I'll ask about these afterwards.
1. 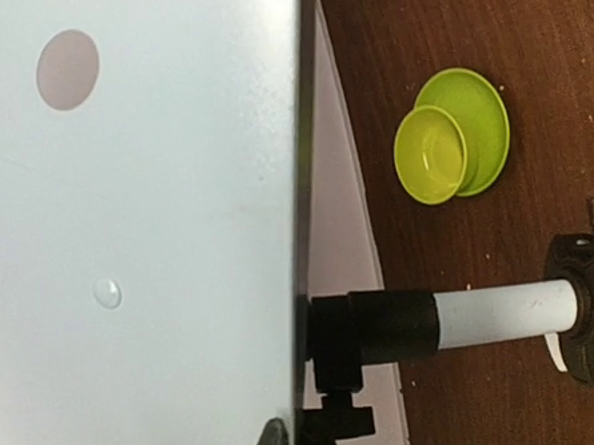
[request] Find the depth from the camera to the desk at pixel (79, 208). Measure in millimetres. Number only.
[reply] 98
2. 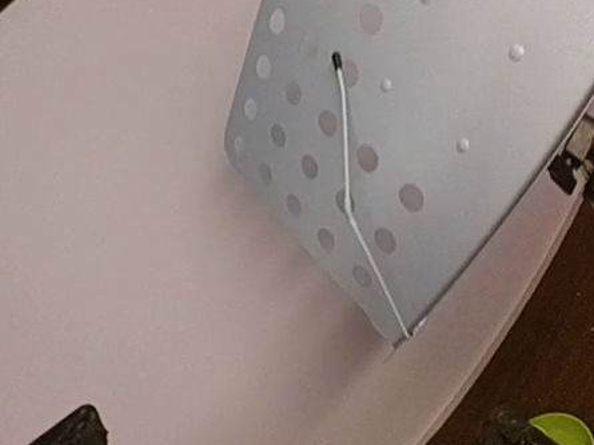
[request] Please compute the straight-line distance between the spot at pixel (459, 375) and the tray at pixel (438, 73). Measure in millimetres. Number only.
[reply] 637
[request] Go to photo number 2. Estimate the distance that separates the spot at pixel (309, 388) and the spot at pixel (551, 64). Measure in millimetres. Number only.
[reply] 571
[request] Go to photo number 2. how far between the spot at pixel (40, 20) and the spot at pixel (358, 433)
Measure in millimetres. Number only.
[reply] 754
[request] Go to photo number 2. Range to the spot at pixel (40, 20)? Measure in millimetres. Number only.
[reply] 458
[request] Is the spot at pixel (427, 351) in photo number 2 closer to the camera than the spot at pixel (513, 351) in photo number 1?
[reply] Nope
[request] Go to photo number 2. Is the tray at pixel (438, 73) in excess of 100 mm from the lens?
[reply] Yep
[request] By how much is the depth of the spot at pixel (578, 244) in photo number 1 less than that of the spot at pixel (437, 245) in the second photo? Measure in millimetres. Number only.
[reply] 123
